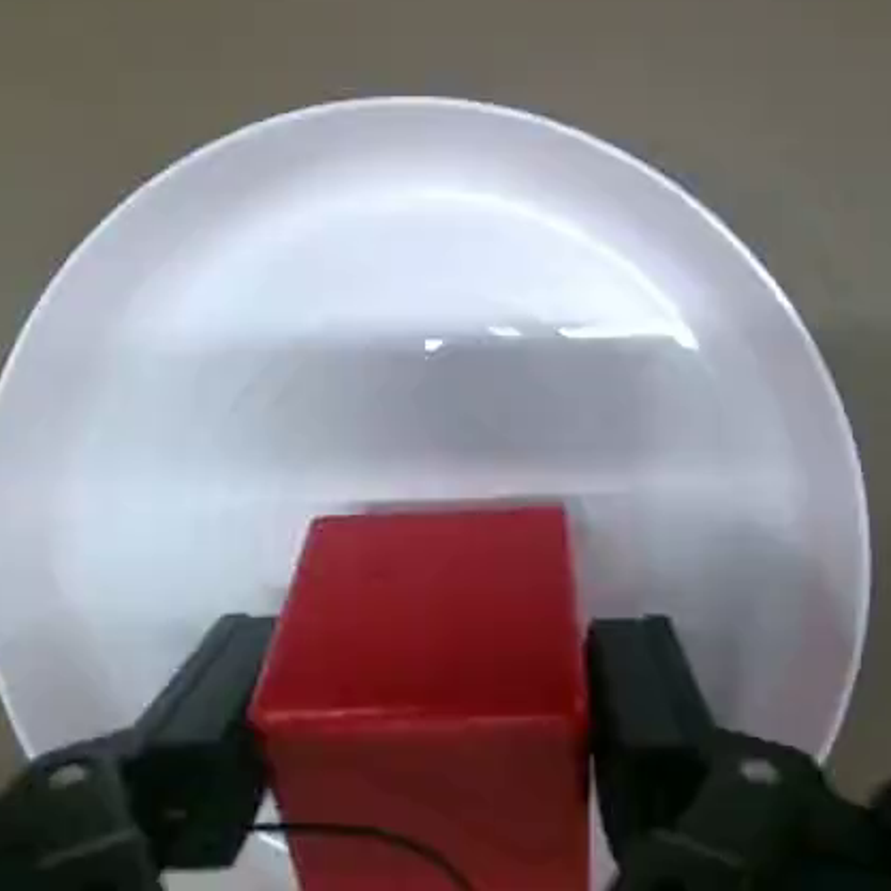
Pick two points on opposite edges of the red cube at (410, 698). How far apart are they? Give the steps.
Real size ≈ 4.6 cm
Opposite edges: (253, 698), (586, 698)
Apparent size = 586 − 253 = 333 px
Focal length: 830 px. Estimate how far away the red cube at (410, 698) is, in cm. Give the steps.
Distance from the camera = focal length × real size ÷ apparent size = 830 × 4.6 ÷ 333 = 11.5 cm
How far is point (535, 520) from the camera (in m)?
0.155
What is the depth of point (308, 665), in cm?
12.1
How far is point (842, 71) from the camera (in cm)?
17.4
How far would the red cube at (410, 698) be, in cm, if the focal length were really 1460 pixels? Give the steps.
Distance from the camera = focal length × real size ÷ apparent size = 1460 × 4.6 ÷ 333 = 20.2 cm
